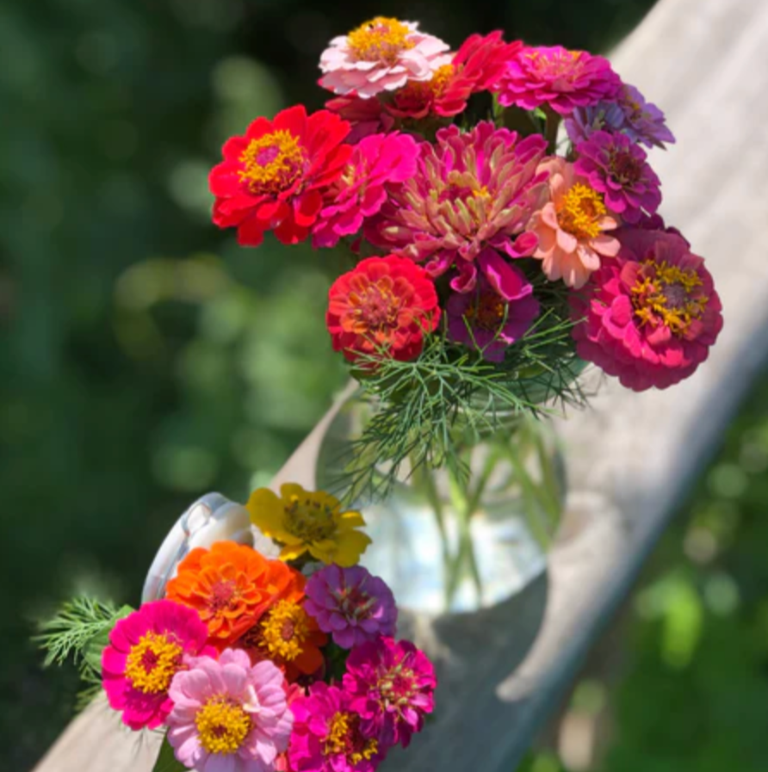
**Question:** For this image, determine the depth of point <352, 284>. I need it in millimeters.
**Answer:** 575 millimeters

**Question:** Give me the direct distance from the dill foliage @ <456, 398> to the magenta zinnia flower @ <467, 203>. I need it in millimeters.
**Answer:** 85 millimeters

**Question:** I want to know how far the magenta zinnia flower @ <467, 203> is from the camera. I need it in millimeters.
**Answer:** 571 millimeters

